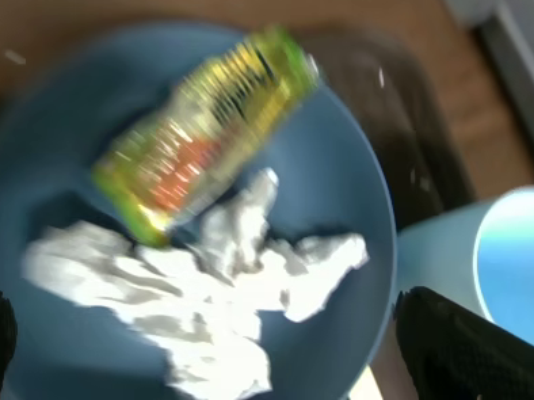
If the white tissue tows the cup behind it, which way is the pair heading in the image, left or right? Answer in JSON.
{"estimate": "left"}
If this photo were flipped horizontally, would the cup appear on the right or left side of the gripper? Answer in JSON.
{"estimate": "left"}
